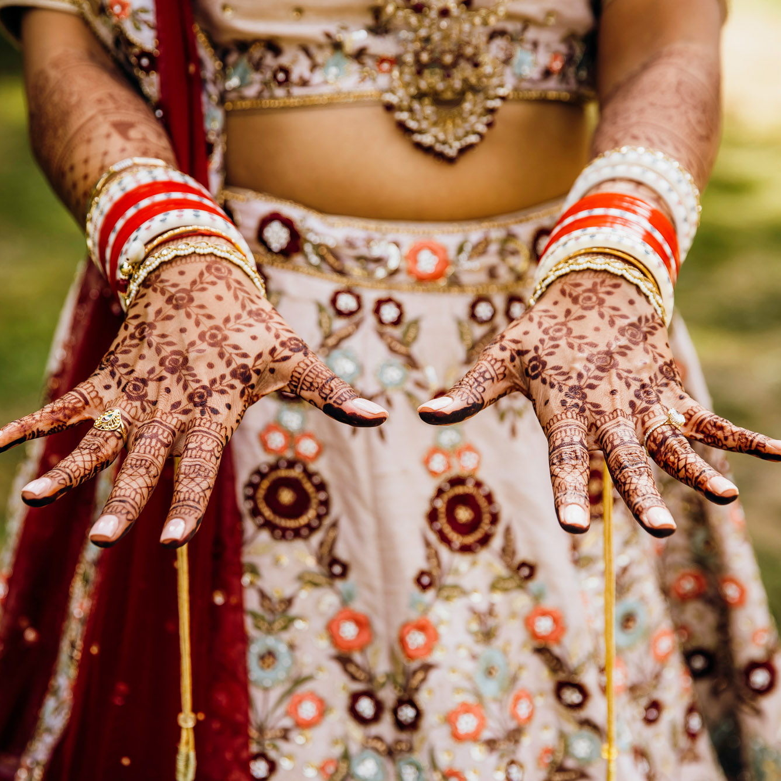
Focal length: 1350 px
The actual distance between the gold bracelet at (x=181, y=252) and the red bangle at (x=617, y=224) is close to 233 millimeters.
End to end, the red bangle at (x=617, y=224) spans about 62 millimeters.
